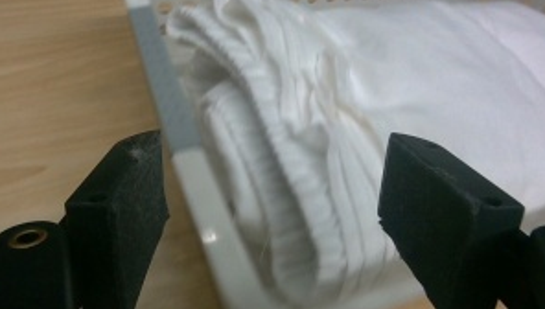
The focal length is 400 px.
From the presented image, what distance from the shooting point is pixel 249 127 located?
0.17 meters

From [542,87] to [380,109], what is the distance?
0.10 metres

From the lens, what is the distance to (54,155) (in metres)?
0.21

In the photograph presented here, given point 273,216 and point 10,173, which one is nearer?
point 273,216

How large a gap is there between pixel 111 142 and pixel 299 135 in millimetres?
114

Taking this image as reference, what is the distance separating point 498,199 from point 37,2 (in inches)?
12.21

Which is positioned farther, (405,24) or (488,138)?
(405,24)

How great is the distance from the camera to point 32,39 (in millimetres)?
249

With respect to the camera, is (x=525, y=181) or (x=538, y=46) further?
(x=538, y=46)

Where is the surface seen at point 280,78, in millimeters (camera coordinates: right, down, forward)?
(3, -34, 180)

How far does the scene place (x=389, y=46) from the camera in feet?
0.69

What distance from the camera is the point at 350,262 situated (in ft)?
0.48

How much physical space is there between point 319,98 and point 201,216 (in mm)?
85

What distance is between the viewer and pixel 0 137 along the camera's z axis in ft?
0.67

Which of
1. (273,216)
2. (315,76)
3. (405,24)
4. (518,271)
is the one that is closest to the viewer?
(518,271)

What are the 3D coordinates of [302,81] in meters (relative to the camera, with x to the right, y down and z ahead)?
(0.013, -0.033, 0.182)

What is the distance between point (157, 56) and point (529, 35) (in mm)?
216

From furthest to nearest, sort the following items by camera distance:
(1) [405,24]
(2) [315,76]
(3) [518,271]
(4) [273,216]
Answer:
(1) [405,24] > (2) [315,76] > (4) [273,216] > (3) [518,271]

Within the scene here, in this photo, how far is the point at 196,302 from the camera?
0.18 metres

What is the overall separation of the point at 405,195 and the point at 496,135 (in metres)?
0.13

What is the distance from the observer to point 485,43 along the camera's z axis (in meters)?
0.23

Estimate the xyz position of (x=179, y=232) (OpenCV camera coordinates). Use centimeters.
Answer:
(-4.7, 3.9, 19.8)

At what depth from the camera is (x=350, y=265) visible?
14.7cm
